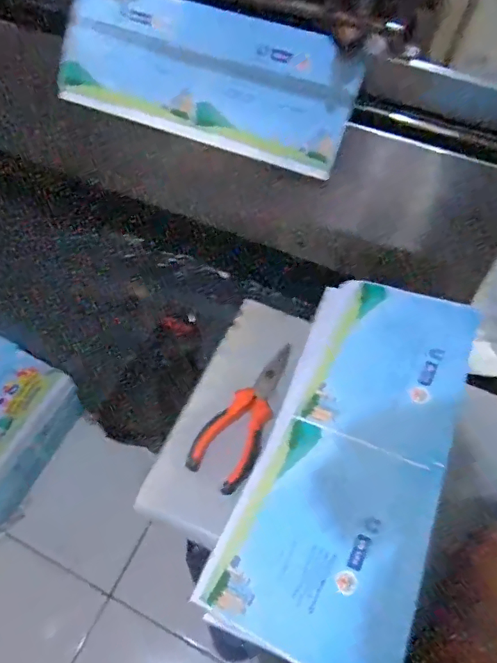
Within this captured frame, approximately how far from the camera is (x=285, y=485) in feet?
1.18

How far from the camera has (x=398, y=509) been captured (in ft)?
1.12

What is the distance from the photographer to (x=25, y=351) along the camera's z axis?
3.184 feet

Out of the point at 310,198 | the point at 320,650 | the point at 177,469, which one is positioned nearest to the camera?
the point at 320,650

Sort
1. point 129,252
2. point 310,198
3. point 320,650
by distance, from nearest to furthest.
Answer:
point 320,650
point 310,198
point 129,252

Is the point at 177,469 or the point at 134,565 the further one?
the point at 134,565

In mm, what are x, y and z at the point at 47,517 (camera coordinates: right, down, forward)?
(-434, 402, 993)

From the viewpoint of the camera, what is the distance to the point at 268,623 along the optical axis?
30.2 centimetres

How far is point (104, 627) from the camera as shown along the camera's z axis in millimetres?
937

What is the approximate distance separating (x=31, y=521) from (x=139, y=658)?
1.166 feet

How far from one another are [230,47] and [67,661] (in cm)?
108.1

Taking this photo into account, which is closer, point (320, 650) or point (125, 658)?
point (320, 650)

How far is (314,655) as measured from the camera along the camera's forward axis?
29.4 cm

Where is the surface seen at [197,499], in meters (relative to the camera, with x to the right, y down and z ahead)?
(-0.046, 0.151, 0.420)

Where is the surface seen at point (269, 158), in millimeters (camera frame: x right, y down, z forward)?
(21, -181, 521)

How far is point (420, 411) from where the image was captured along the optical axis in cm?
38.2

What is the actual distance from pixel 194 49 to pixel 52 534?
0.94 meters

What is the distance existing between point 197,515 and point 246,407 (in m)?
0.11

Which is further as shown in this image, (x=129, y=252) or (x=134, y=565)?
(x=134, y=565)

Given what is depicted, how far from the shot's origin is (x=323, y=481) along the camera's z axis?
0.36m

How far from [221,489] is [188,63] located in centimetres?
43.1

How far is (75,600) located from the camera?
37.55 inches

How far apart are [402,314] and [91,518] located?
842 millimetres
